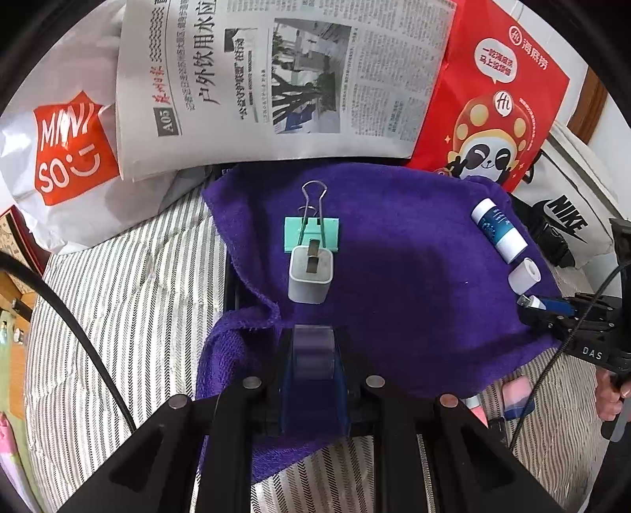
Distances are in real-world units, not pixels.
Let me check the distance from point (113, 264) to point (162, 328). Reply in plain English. In the real scene, point (113, 264) and point (162, 328) are separated by 9.1 cm, point to point.
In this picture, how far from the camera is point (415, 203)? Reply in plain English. The range from the camera to point (415, 203) is 23.4 cm.
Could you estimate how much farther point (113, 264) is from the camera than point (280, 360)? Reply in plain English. The camera's distance to point (113, 264) is greater than its distance to point (280, 360) by 7.9 cm.
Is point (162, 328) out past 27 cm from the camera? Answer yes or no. no
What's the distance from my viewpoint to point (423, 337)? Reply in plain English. Point (423, 337) is at a depth of 15.9 cm.
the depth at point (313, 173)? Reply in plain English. Looking through the camera, point (313, 173) is about 20.3 cm away.
